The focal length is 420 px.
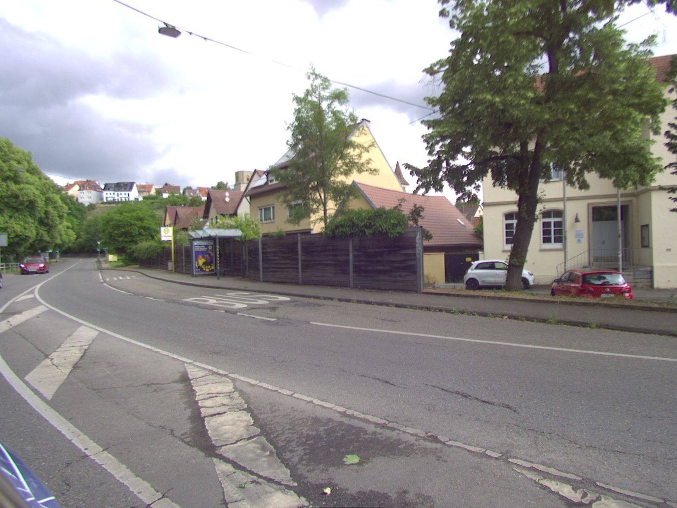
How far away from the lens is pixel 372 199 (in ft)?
94.9

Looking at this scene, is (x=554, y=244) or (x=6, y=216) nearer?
(x=554, y=244)

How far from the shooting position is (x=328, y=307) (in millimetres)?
11915

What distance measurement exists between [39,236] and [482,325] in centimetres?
6634

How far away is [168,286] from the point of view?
22329 mm

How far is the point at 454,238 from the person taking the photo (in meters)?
32.1

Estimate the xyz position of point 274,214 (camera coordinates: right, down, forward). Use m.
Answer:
(-5.49, -3.30, 36.35)

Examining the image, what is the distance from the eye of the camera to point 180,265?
31136 millimetres

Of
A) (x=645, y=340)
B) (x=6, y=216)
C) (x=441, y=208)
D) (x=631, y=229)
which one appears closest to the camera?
(x=645, y=340)

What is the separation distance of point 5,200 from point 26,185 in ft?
11.9

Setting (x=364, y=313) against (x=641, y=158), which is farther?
(x=641, y=158)

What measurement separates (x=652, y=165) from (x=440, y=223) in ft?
70.3

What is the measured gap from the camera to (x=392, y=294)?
13.5 metres

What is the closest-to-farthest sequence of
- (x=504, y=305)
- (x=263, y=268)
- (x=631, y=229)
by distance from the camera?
(x=504, y=305)
(x=263, y=268)
(x=631, y=229)

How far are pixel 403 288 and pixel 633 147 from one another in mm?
8093

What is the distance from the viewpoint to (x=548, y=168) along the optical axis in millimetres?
14254

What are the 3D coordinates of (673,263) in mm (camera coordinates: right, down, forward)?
(15383, 399, 19068)

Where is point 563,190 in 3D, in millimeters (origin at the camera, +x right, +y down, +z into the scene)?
(12418, -3380, 22996)

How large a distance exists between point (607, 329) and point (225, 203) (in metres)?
55.1

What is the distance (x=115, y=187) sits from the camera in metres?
36.3

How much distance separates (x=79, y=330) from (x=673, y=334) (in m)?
11.4

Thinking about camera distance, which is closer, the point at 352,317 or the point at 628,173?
the point at 352,317

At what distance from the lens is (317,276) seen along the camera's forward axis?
16805 millimetres
